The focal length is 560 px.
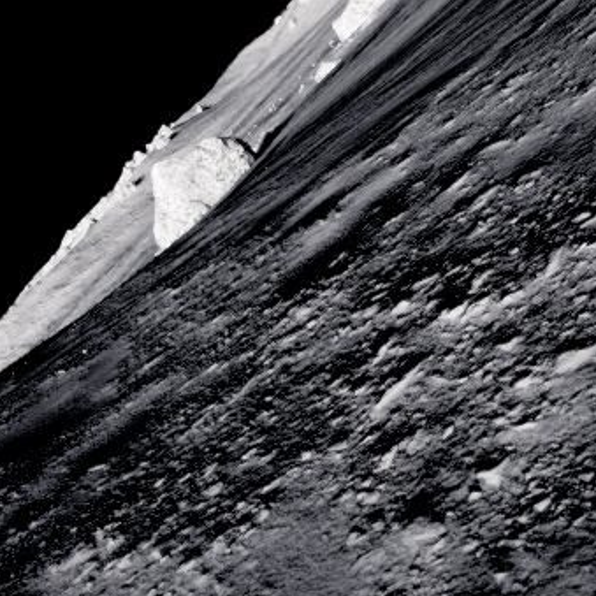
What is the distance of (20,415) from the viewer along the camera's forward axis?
507 cm

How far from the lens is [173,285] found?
5.76 m

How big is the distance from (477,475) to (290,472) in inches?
25.4

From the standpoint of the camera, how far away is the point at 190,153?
24609 millimetres

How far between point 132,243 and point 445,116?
7026 cm

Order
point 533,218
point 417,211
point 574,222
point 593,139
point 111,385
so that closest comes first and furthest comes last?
point 574,222, point 533,218, point 593,139, point 417,211, point 111,385

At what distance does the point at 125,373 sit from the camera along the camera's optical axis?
4.04 metres

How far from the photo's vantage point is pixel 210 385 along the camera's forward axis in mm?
2738

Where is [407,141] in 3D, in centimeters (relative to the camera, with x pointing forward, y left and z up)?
(381, -76, 107)

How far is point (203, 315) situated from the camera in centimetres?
395

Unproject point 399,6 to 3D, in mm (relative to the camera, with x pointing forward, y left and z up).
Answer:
(33623, -6232, 17502)

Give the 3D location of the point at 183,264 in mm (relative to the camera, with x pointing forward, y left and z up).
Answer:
(6766, 1303, 384)

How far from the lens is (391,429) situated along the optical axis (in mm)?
1493

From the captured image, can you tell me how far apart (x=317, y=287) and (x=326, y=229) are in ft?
2.65

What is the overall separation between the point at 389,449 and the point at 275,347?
1.18 meters

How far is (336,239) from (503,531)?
229cm

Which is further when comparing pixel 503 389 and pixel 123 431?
pixel 123 431

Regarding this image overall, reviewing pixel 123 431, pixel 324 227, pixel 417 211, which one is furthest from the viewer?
pixel 324 227

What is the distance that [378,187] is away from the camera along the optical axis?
341 cm

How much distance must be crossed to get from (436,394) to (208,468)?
93cm

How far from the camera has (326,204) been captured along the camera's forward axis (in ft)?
13.1

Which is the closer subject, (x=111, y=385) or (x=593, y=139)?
(x=593, y=139)

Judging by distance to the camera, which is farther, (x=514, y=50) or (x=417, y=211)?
(x=514, y=50)
